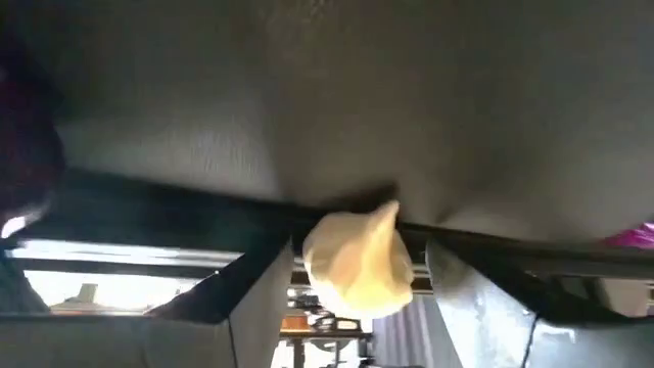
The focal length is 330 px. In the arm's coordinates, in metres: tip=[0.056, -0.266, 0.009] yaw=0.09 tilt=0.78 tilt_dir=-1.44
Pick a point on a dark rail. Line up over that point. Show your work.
Dark rail: pixel (164, 204)
Spot straight below the gripper: (360, 245)
Error right in the image ≈ -0.060 m
Error up in the image ≈ 0.015 m
Image right, in the arm's axes = (cos(yaw), sin(yaw)) = (cos(0.09), sin(0.09)) = (0.996, 0.090)
Image up, in the arm's axes = (-sin(yaw), cos(yaw)) = (-0.090, 0.996)
Move = error right × image right + error up × image up = -0.060 × (0.996, 0.090) + 0.015 × (-0.090, 0.996) = (-0.061, 0.010) m
New position = tip + move = (0.056, -0.266) + (-0.061, 0.010) = (-0.005, -0.256) m
Distance to move = √((-0.061)² + 0.010²) = 0.062 m
Lined up before the move (within 0.02 m)? 0.062 ≥ 0.02, so no
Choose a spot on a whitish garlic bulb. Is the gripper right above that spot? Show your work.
Whitish garlic bulb: pixel (357, 260)
Spot straight below the gripper: (360, 245)
Error right in the image ≈ -0.003 m
Error up in the image ≈ 0.013 m (measured in the arm's xy plane; from this camera angle, the point appears below the landing spot)
Image right, in the arm's axes = (cos(yaw), sin(yaw)) = (cos(0.09), sin(0.09)) = (0.996, 0.090)
Image up, in the arm's axes = (-sin(yaw), cos(yaw)) = (-0.090, 0.996)
Move = error right × image right + error up × image up = -0.003 × (0.996, 0.090) + 0.013 × (-0.090, 0.996) = (-0.004, 0.013) m
New position = tip + move = (0.056, -0.266) + (-0.004, 0.013) = (0.052, -0.253) m
Distance to move = √((-0.004)² + 0.013²) = 0.014 m
Lined up (within 0.02 m)? 0.014 < 0.02, so yes
